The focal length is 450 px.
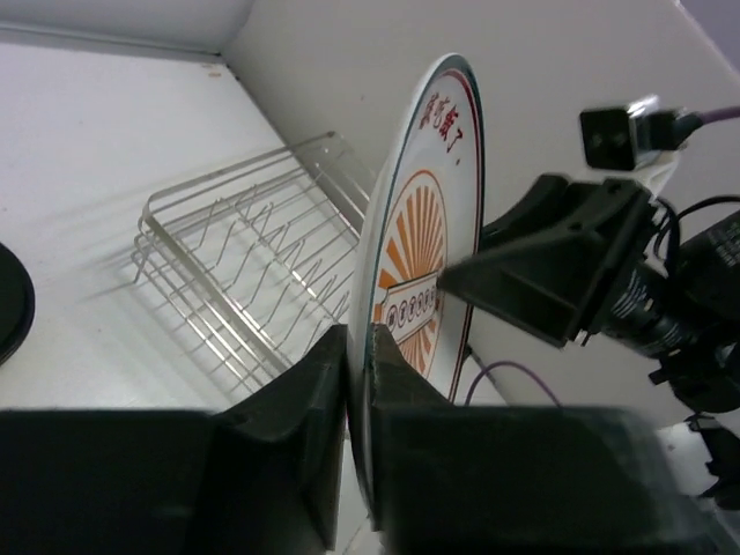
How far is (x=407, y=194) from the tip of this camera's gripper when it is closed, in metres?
0.059

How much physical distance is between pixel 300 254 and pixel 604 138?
0.472m

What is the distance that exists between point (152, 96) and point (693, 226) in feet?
2.522

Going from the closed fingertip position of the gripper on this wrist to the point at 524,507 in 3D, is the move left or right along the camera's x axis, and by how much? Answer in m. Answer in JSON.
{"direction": "right", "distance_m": 0.016}

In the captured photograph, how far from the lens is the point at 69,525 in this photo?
29 millimetres

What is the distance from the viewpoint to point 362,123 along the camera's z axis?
0.797m

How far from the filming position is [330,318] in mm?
650

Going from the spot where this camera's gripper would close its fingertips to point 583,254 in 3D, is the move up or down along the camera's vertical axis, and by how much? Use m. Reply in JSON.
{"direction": "up", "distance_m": 0.032}

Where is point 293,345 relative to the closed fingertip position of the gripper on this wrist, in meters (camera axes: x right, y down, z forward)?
(-0.096, 0.062, 0.428)

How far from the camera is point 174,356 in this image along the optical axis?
46.1 centimetres

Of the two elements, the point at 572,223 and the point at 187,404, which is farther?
the point at 187,404

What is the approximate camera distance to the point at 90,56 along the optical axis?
593 mm

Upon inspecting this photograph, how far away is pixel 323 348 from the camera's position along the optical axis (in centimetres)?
11.7

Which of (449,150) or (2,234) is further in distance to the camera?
(2,234)

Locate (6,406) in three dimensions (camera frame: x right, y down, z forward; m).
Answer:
(-0.286, 0.096, 0.348)

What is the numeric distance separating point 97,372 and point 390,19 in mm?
653

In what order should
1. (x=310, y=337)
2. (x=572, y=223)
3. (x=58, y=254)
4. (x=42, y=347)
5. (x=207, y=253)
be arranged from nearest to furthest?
(x=572, y=223) → (x=42, y=347) → (x=58, y=254) → (x=207, y=253) → (x=310, y=337)

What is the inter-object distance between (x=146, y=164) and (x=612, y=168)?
52.5cm

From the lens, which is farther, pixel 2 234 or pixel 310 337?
pixel 310 337

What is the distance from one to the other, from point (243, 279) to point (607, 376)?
0.604 metres

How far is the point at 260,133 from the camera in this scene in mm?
769

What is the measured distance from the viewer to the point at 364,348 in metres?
0.115

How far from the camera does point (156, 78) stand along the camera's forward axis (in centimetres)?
66.0

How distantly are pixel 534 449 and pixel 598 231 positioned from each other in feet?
0.799

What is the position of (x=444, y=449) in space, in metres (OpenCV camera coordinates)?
(0.005, 0.012, 0.032)

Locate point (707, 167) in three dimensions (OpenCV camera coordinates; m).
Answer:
(0.441, -0.154, 0.589)

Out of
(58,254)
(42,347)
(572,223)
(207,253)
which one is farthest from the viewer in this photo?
(207,253)
